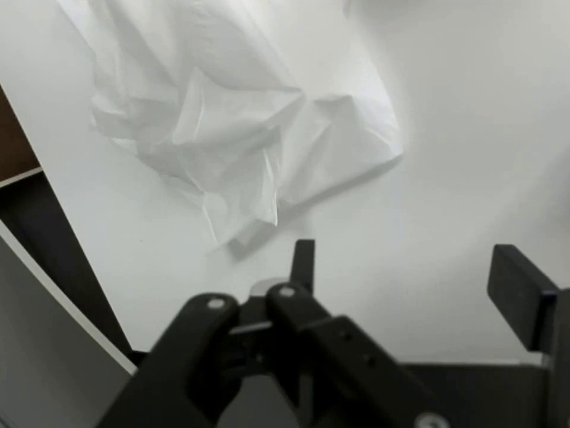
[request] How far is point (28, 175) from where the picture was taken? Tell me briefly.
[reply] Close to 109.4 centimeters.
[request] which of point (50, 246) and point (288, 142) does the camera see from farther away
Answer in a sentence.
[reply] The farther one is point (50, 246).
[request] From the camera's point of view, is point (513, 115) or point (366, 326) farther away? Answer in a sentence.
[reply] Point (366, 326) is more distant.
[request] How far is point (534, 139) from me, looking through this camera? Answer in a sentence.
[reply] It's about 25.5 centimeters away.
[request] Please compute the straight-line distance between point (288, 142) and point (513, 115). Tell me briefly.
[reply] Straight line: 14.4 centimeters.
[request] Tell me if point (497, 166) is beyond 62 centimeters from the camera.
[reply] nope
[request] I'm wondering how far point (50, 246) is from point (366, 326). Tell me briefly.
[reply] ~92.2 centimeters
